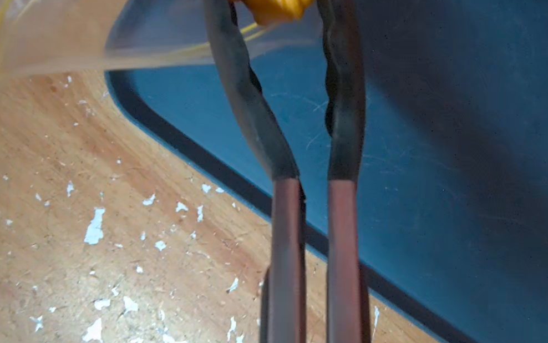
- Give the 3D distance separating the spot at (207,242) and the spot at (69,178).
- 0.084 meters
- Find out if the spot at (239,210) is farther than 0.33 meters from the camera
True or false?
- False
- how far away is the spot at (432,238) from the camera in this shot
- 0.194 meters
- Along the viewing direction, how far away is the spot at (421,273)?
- 0.194 meters
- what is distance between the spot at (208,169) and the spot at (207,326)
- 0.081 meters
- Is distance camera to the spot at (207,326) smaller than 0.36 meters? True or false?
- True
